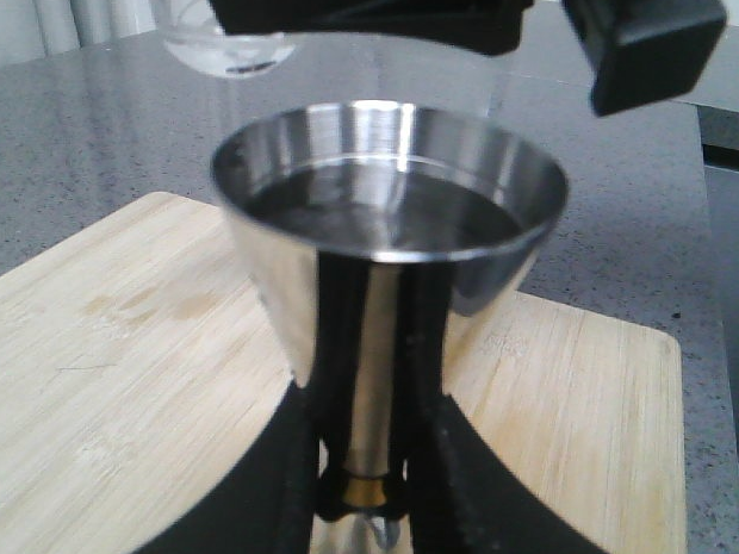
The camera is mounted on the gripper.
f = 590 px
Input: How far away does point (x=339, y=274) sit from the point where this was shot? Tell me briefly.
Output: The z-distance from the camera to point (x=339, y=274) is 6.6 centimeters.
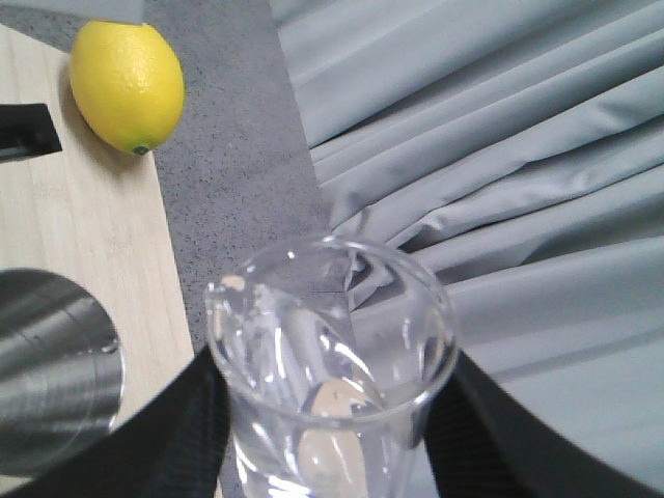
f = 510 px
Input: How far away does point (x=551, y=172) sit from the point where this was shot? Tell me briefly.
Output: The z-distance from the camera to point (x=551, y=172) is 55.9 centimeters.
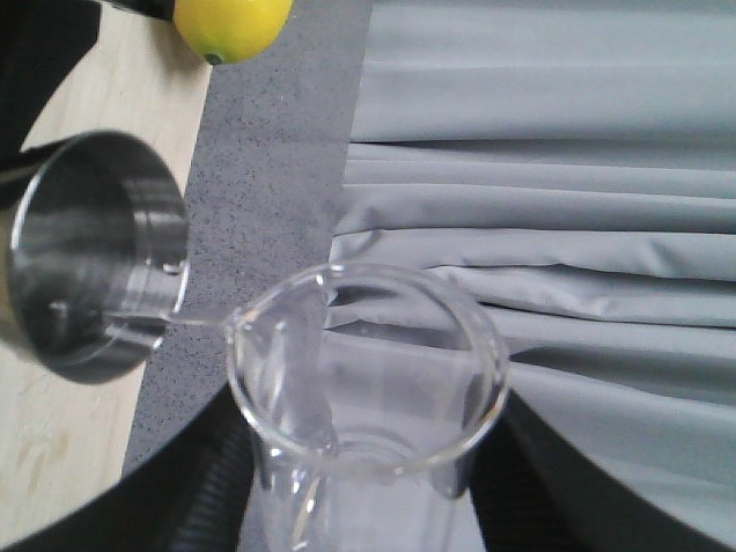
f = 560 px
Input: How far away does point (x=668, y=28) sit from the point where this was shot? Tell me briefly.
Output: The z-distance from the camera to point (x=668, y=28) is 65.3 centimeters.
